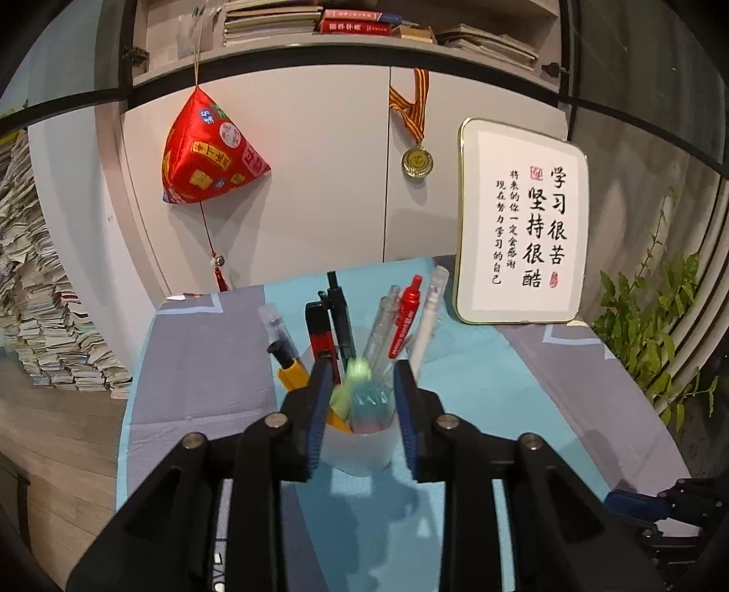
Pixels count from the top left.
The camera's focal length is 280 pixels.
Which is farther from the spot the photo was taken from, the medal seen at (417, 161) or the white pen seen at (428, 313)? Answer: the medal
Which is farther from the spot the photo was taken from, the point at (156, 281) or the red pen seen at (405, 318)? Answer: the point at (156, 281)
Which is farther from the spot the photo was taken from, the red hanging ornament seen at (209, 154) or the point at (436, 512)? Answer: the red hanging ornament seen at (209, 154)
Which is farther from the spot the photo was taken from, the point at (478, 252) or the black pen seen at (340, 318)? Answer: the point at (478, 252)
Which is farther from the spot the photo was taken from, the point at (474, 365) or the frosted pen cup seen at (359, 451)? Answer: the point at (474, 365)
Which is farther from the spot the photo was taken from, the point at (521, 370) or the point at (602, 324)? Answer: the point at (602, 324)
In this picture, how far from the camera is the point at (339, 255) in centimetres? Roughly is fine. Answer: 62 cm
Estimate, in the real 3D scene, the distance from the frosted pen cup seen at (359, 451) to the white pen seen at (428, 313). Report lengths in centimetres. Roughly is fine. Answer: 9 cm
